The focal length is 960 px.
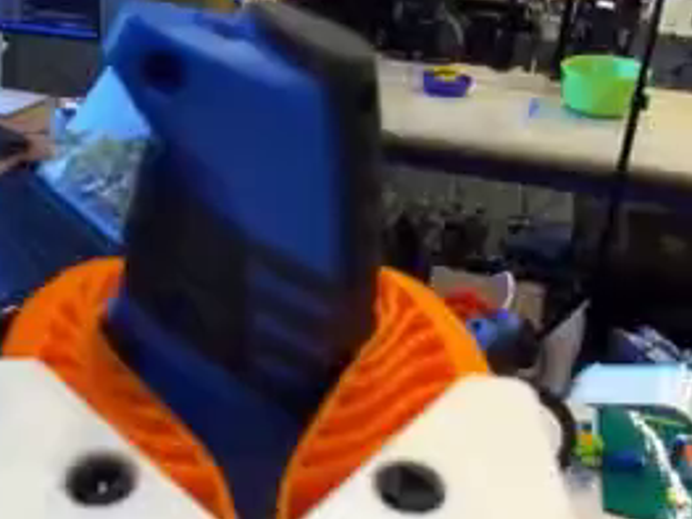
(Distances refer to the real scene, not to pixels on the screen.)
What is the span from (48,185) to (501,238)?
1958 millimetres

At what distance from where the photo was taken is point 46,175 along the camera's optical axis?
4.172ft

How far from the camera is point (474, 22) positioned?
15.085 ft

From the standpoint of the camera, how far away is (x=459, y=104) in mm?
2496

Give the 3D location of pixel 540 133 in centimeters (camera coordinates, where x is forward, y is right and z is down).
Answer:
(231.5, 44.8, -29.8)

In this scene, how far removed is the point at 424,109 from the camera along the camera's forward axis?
242.9 cm

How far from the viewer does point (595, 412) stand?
35.74 inches

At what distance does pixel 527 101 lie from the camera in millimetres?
2609

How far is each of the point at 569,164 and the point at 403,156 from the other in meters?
0.354

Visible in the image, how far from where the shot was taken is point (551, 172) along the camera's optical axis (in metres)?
2.152

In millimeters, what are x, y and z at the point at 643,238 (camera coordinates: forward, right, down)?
(2691, 782, -60)

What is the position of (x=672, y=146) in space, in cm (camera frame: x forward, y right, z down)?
(233.7, 74.8, -26.6)

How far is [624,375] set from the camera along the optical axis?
103.5cm

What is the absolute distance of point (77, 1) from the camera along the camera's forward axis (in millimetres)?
1825
